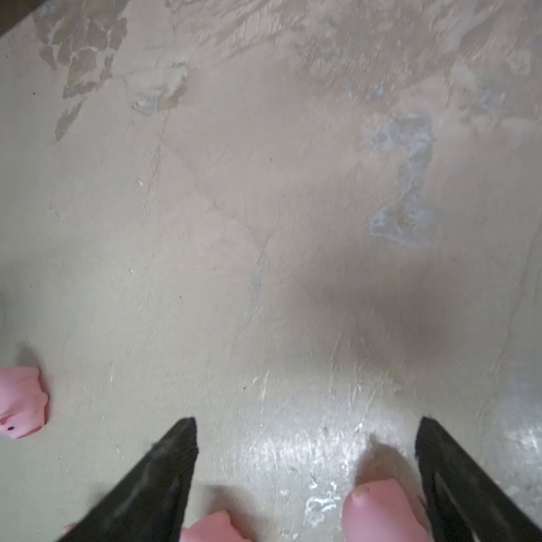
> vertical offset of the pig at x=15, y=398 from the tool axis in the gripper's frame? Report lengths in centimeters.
down by 7.5
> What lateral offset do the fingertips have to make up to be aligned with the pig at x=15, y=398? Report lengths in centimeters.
left by 19.1
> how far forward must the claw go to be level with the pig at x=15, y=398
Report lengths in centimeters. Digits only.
8.4
